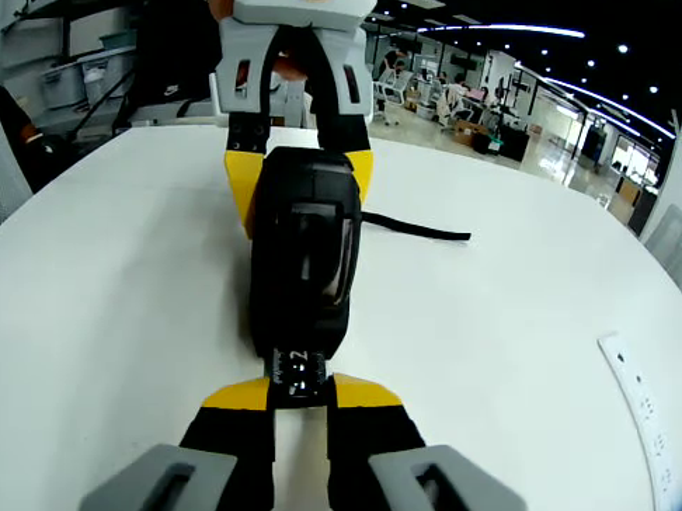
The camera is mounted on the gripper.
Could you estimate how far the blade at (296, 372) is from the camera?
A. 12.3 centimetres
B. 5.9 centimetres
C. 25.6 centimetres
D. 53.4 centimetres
A. 12.3 centimetres

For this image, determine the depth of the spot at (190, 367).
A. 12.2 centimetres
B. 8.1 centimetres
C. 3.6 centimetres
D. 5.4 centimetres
A. 12.2 centimetres

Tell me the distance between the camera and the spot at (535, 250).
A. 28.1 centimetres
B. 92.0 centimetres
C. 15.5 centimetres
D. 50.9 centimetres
A. 28.1 centimetres

